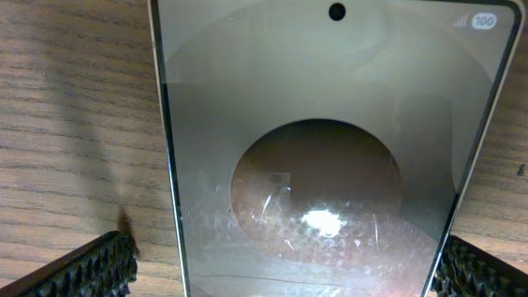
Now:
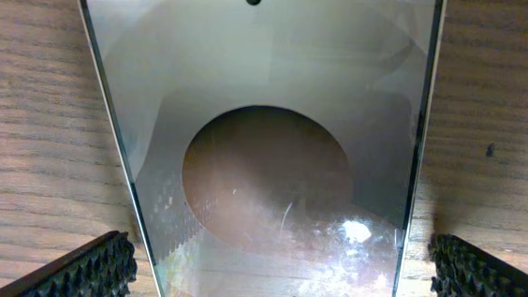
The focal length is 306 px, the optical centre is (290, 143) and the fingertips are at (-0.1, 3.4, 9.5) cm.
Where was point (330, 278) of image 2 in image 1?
[363, 286]
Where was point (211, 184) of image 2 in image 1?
[260, 192]
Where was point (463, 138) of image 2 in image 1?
[499, 157]
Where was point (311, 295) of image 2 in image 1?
out of view
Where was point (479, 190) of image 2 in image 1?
[504, 205]
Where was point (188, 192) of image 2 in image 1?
[235, 199]
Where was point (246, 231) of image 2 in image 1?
[288, 240]
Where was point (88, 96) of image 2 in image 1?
[133, 94]
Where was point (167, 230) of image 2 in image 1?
[206, 236]
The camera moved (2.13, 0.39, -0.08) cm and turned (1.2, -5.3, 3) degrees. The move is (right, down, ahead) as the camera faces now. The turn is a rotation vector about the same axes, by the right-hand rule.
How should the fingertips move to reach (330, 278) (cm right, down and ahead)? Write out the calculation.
Same point in image 1: (363, 286)
Lens distortion: small
With the camera's turn undone = (363, 286) rotated by (-1.2, 5.3, -3) degrees = (403, 293)
Disparity in x = 403 - 330 = 73 px
Pixels from centre = 403 - 290 = 113 px
Depth = (focal length * move right - pixels from centre * move ahead) / disparity = (306 * 2.13 - 113 * (-0.08)) / 73 = (651.78 - (-9.04)) / 73 = 660.82 / 73 = 9.1 cm
Right of the camera = (x - centre x) * depth / focal length = (330 - 290) * 9.1 / 306 = 1.2 cm
Down from the camera = (y - centre y) * depth / focal length = (278 - 143) * 9.1 / 306 = 4.0 cm
Offset = (right, down, depth) - fingertips = (1.2, 4.0, 9.1) - (-0.1, 3.4, 9.5) = (1.3, 0.6, -0.4) cm
Between the fingers? yes
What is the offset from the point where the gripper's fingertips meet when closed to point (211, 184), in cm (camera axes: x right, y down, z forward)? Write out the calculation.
Same point in image 1: (260, 192)
Lens distortion: small
With the camera's turn undone = (260, 192) rotated by (-1.2, 5.3, -3) degrees = (291, 199)
Disparity in x = 291 - 211 = 80 px
Pixels from centre = 291 - 290 = 1 px
Depth = (focal length * move right - pixels from centre * move ahead) / disparity = (306 * 2.13 - 1 * (-0.08)) / 80 = (651.78 - (-0.08)) / 80 = 651.86 / 80 = 8.1 cm
Right of the camera = (x - centre x) * depth / focal length = (211 - 290) * 8.1 / 306 = -2.1 cm
Down from the camera = (y - centre y) * depth / focal length = (184 - 143) * 8.1 / 306 = 1.1 cm
Offset = (right, down, depth) - fingertips = (-2.1, 1.1, 8.1) - (-0.1, 3.4, 9.5) = (-2.0, -2.3, -1.4) cm
Between the fingers? no
